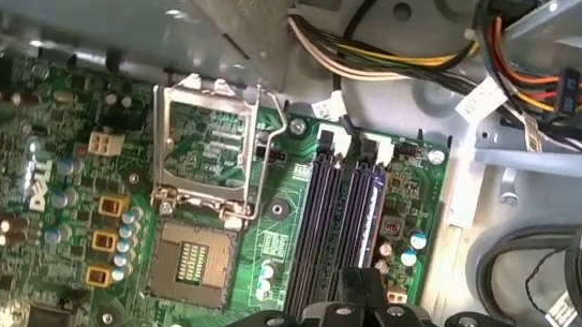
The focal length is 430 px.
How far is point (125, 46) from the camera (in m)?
0.165
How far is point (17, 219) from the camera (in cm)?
21.4
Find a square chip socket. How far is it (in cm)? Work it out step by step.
Pixel: (193, 262)
Edges: (153, 256), (231, 272)
Span in pixels = √((231 − 153)² + (272 − 256)²) = 80 px
Real span ≈ 4.0 cm
Distance = focal length × real span / span in pixels = 430 × 4.0 / 80 = 21.5 cm
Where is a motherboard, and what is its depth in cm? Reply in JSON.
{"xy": [131, 247], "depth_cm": 21.5}
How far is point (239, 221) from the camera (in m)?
0.216
